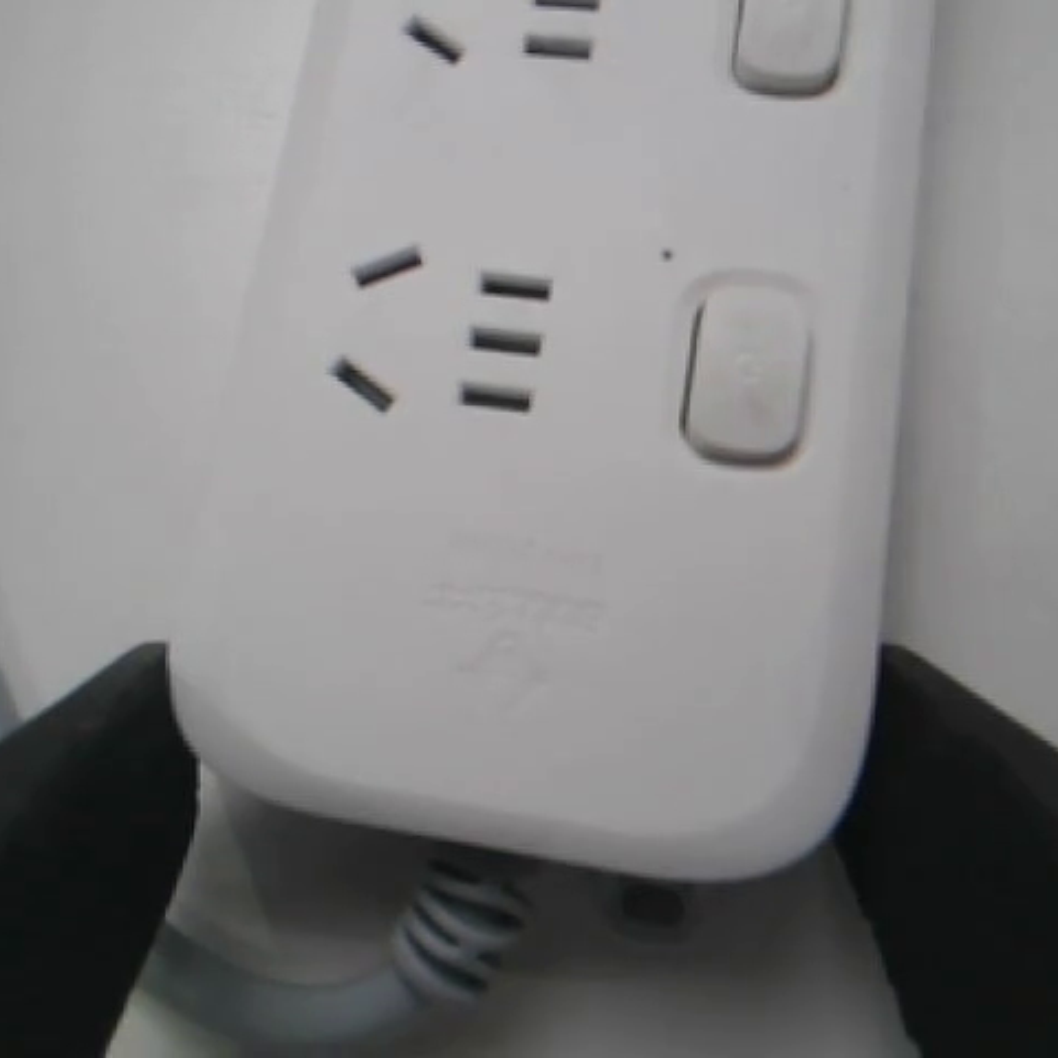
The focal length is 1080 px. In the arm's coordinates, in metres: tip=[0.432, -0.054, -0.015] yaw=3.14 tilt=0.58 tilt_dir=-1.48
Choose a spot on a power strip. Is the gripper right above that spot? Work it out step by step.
Power strip: at (534, 594)
Where the gripper would land: (529, 769)
Offset right in the picture ≈ 0.002 m
Offset up in the picture ≈ 0.016 m
Picture right, in the arm's axes = (cos(yaw), sin(yaw)) = (cos(3.14), sin(3.14)) = (-1.000, 0.002)
Picture up, in the arm's axes = (-sin(yaw), cos(yaw)) = (-0.002, -1.000)
Move = offset right * picture right + offset up * picture up = 0.002 * (-1.000, 0.002) + 0.016 * (-0.002, -1.000) = (-0.002, -0.016) m
Target = tip + move = (0.432, -0.054) + (-0.002, -0.016) = (0.430, -0.070) m
Distance to move = sqrt((-0.002)^2 + (-0.016)^2) = 0.016 m
Lined up (within 0.02 m)? 0.016 < 0.02, so yes
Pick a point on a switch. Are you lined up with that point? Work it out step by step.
Switch: at (746, 397)
Where the gripper would land: (529, 769)
Offset right in the picture ≈ 0.022 m
Offset up in the picture ≈ 0.035 m
Picture right, in the arm's axes = (cos(yaw), sin(yaw)) = (cos(3.14), sin(3.14)) = (-1.000, 0.002)
Picture up, in the arm's axes = (-sin(yaw), cos(yaw)) = (-0.002, -1.000)
Move = offset right * picture right + offset up * picture up = 0.022 * (-1.000, 0.002) + 0.035 * (-0.002, -1.000) = (-0.022, -0.035) m
Target = tip + move = (0.432, -0.054) + (-0.022, -0.035) = (0.410, -0.089) m
Distance to move = sqrt((-0.022)^2 + (-0.035)^2) = 0.041 m
Lined up (within 0.02 m)? 0.041 >= 0.02, so no
